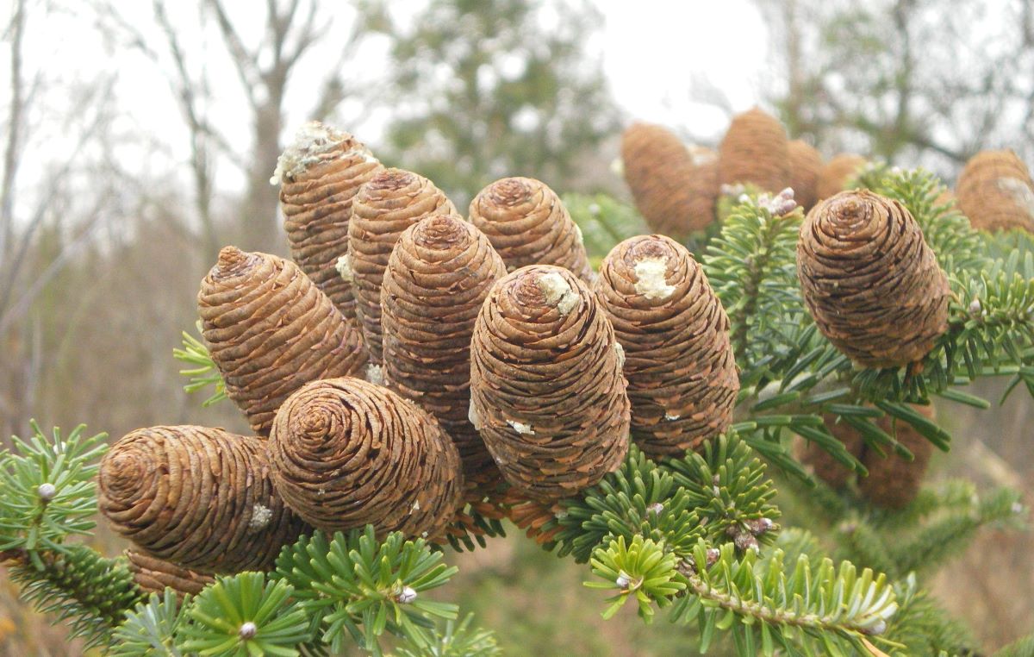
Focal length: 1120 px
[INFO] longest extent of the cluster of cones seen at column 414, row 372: 0.127 metres
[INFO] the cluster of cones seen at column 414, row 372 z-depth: 0.233 metres
